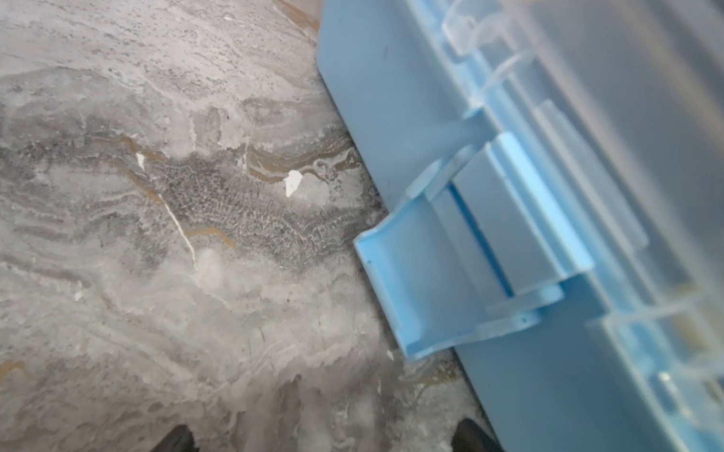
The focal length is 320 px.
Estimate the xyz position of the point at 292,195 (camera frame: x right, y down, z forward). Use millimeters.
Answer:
(-31, -12, 139)

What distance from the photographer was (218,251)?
120 mm

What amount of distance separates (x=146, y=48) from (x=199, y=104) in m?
0.038

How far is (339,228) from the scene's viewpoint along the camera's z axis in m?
0.139

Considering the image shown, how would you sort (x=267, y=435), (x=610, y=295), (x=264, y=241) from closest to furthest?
(x=610, y=295) → (x=267, y=435) → (x=264, y=241)

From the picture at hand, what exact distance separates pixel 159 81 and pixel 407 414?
0.556 feet

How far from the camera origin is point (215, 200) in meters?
0.128

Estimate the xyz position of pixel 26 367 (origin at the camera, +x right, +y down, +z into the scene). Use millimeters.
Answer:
(-107, 42, 86)

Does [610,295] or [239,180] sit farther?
[239,180]

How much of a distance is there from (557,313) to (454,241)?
29 millimetres

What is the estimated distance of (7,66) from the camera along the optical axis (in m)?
0.124

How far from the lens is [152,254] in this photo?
0.112m

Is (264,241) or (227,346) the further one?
(264,241)

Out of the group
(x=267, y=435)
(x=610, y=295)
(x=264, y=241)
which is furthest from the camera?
(x=264, y=241)

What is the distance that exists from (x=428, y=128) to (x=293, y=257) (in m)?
0.066

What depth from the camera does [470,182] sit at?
3.33 inches

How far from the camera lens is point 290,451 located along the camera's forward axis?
100 mm

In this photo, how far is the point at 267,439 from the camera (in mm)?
99

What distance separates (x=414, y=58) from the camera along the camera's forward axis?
0.104m

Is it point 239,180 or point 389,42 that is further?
point 239,180

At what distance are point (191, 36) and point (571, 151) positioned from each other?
0.554 ft

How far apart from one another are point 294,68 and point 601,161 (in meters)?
0.142

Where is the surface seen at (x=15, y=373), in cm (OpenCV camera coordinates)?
(-10.9, 4.3, 8.5)
